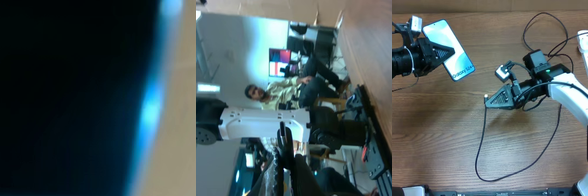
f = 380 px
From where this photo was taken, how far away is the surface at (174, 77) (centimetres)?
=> The surface at (174, 77) sits about 101.7 cm away.
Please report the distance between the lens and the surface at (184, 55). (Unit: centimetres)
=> Depth: 101.2 cm.
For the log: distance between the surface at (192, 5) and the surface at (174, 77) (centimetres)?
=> approx 17.8 cm
